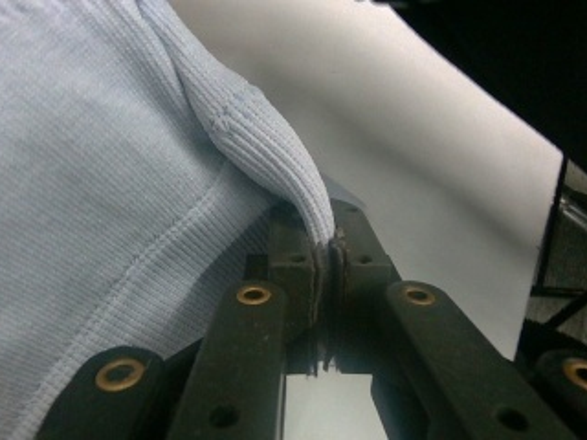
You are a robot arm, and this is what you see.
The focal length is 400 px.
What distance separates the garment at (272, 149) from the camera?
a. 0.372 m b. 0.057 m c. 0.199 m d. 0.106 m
d. 0.106 m
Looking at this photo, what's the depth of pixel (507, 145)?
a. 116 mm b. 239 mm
b. 239 mm
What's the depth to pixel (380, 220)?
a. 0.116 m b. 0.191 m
b. 0.191 m
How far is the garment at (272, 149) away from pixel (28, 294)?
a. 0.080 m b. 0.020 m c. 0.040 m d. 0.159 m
a. 0.080 m
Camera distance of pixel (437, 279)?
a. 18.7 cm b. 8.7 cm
a. 18.7 cm
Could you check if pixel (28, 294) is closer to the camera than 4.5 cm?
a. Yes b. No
b. No
